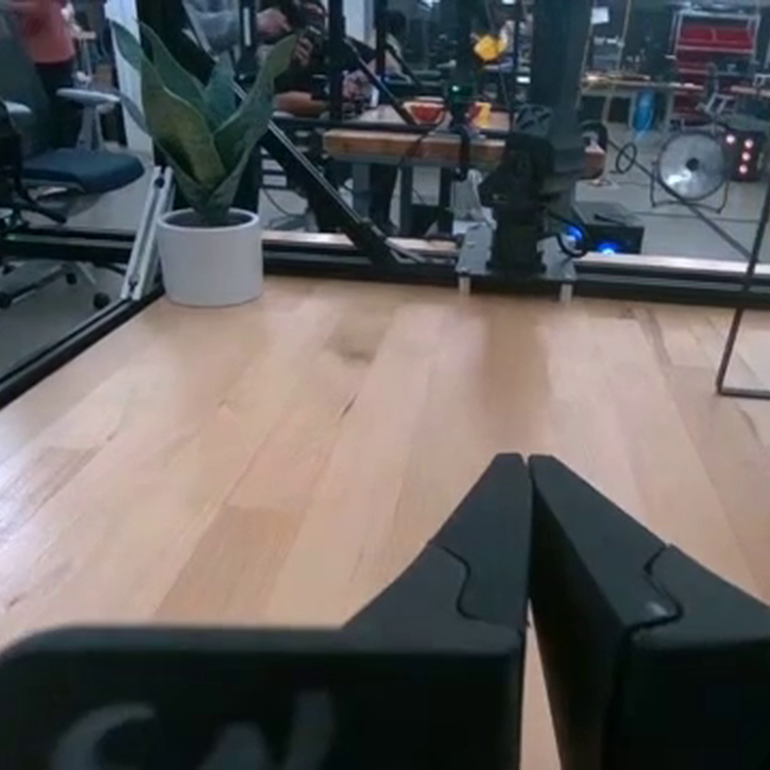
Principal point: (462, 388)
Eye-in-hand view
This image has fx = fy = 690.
Question: Give the 3D coordinates of the potted plant relative to the camera origin, in centimeters, with the axis convention x right, y down, z forward.
Answer: (-21.8, -22.5, 60.5)

